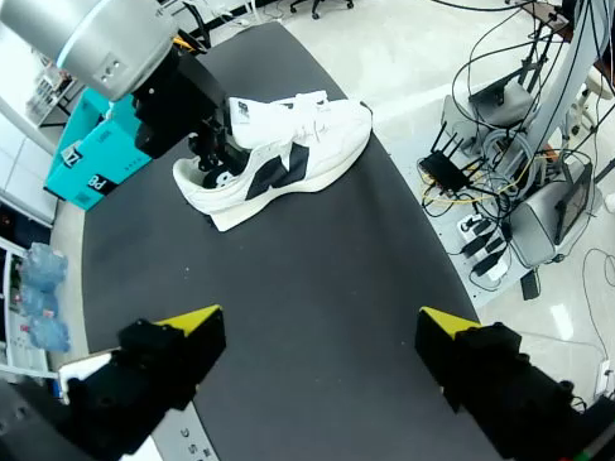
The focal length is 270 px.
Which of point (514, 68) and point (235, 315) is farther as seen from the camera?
point (514, 68)

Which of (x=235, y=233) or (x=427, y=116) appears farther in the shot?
(x=427, y=116)

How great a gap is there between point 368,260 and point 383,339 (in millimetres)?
99

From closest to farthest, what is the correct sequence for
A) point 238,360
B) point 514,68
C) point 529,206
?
point 238,360, point 529,206, point 514,68

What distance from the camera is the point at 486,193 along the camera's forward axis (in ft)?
2.818

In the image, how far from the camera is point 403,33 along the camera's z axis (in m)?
1.571

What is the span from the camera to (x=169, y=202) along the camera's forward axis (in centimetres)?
44.7

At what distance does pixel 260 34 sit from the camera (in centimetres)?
60.6

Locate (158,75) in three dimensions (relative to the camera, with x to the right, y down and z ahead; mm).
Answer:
(-130, -132, 174)

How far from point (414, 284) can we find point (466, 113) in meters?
0.865

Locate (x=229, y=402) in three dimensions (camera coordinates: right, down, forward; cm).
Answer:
(-11.0, 23.8, 30.1)

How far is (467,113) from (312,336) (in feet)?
3.191

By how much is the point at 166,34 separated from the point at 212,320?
21.5 centimetres

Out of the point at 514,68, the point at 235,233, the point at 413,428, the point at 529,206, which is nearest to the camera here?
the point at 413,428

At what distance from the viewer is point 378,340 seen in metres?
0.290

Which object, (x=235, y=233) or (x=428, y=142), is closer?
(x=235, y=233)

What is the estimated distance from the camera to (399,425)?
244mm

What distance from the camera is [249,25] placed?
2.210 m

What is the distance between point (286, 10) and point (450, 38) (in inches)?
69.36

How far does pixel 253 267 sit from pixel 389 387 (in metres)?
0.238

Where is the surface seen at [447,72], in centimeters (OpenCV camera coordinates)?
(91.2, -102.5, 133.8)

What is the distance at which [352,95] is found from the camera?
1.426 metres

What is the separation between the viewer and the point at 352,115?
0.347 m
